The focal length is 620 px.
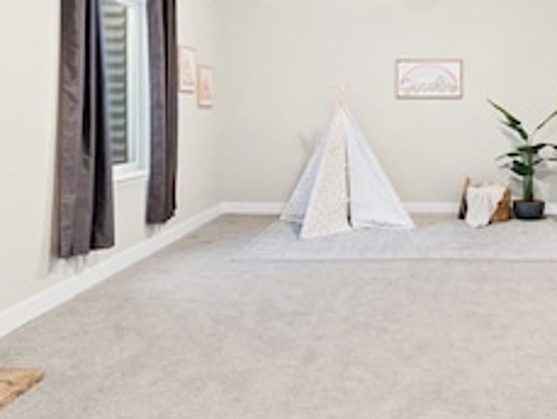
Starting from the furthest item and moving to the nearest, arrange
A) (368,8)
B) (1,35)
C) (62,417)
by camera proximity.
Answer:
(368,8) → (1,35) → (62,417)

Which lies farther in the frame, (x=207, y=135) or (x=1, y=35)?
(x=207, y=135)

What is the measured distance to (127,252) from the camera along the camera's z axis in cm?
487

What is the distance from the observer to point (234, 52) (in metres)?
6.84

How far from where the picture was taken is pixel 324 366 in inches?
115

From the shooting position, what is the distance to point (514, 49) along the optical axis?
20.4 feet

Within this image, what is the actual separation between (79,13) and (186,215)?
269cm

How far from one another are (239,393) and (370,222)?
3.43 meters

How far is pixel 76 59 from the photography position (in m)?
3.73

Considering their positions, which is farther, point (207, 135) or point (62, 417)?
point (207, 135)

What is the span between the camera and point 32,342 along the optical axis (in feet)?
11.3

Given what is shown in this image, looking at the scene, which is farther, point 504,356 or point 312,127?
point 312,127

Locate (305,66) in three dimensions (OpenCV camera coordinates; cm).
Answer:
(34, -159, 670)

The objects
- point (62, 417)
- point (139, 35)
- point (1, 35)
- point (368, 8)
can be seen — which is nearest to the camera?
point (62, 417)

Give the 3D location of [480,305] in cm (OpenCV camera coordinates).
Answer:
(121, 55, 359)

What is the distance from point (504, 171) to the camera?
21.3ft

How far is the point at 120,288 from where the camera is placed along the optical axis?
4.33 m

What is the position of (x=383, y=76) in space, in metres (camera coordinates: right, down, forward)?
(1.19, -1.48, 6.58)

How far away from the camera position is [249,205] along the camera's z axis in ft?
23.2

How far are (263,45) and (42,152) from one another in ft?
11.7

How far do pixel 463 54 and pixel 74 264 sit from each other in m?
4.38

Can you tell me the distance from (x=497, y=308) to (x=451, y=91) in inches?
139

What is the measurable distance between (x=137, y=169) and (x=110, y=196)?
105 centimetres
